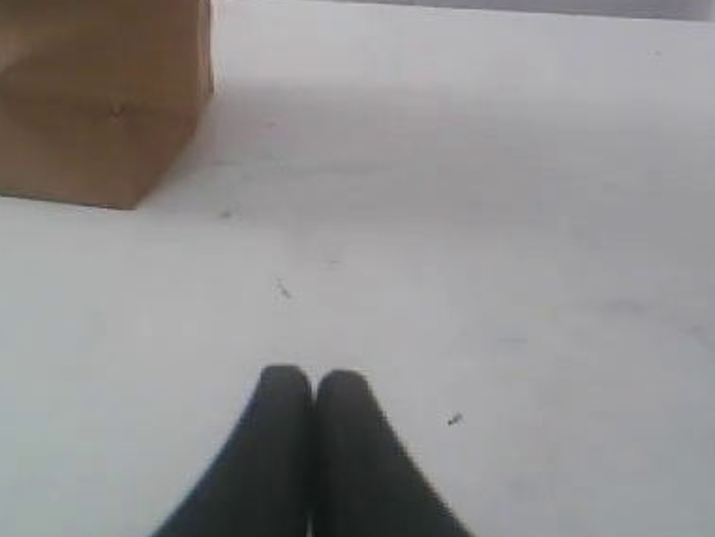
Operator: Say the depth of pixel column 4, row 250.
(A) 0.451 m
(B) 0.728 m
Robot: (A) 0.451 m
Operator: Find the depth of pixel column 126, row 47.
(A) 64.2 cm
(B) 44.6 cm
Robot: (B) 44.6 cm
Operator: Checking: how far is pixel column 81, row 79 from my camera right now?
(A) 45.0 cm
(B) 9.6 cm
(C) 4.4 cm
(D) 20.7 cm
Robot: (A) 45.0 cm
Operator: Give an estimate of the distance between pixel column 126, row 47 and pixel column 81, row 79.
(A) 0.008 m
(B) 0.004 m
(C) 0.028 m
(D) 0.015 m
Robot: (C) 0.028 m
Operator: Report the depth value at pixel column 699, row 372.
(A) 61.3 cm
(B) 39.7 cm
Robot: (B) 39.7 cm
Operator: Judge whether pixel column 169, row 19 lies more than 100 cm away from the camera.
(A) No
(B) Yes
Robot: (A) No
